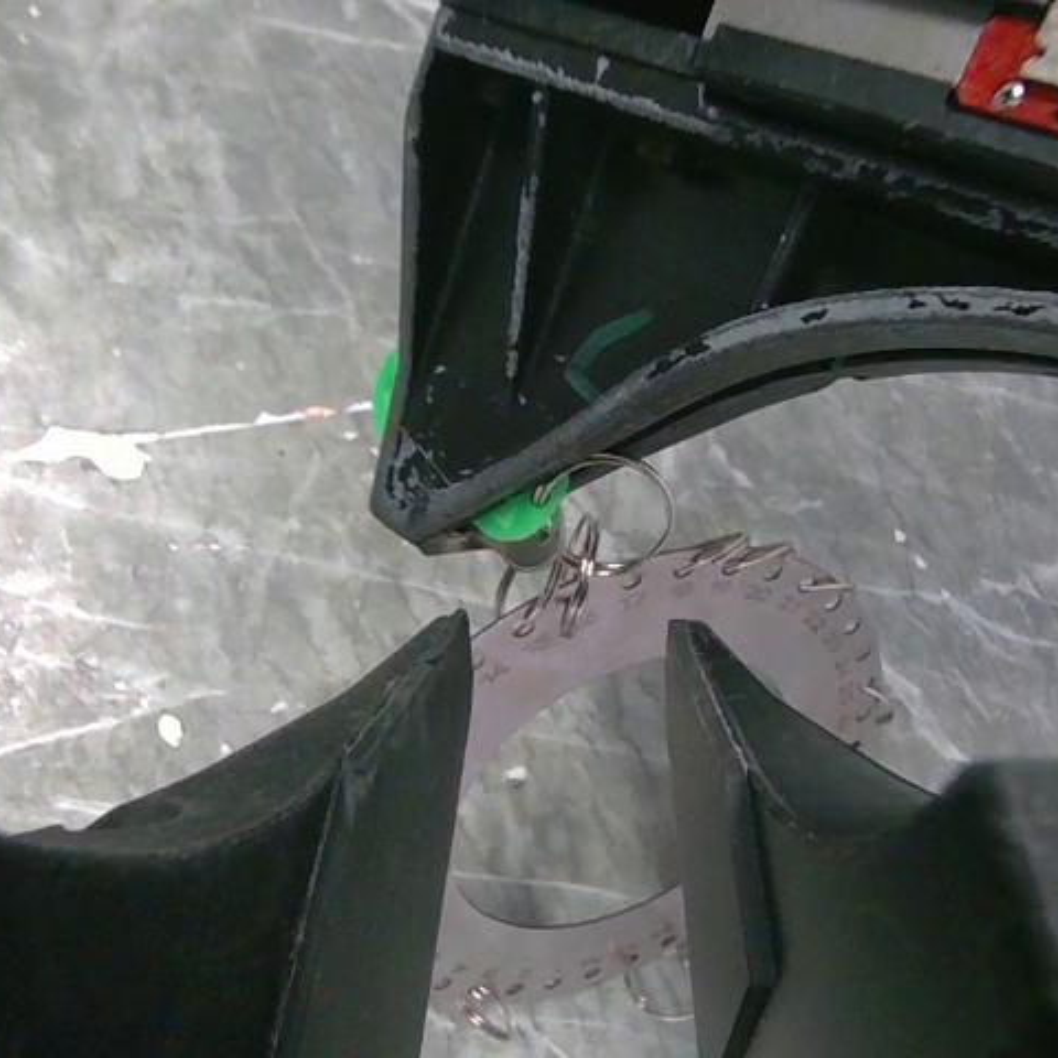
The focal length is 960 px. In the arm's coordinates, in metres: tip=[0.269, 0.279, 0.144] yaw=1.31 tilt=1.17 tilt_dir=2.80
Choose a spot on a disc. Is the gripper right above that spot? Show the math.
Disc: at (801, 642)
Where the gripper would land: (539, 676)
Offset right in the picture ≈ 0.060 m
Offset up in the picture ≈ 0.011 m
Picture right, in the arm's axes = (cos(yaw), sin(yaw)) = (cos(1.31), sin(1.31)) = (0.258, 0.966)
Picture up, in the arm's axes = (-sin(yaw), cos(yaw)) = (-0.966, 0.258)
Move = offset right × picture right + offset up × picture up = 0.060 × (0.258, 0.966) + 0.011 × (-0.966, 0.258) = (0.005, 0.061) m
New position = tip + move = (0.269, 0.279) + (0.005, 0.061) = (0.274, 0.340) m
Distance to move = √(0.005² + 0.061²) = 0.061 m
Lined up (within 0.02 m)? 0.061 ≥ 0.02, so no
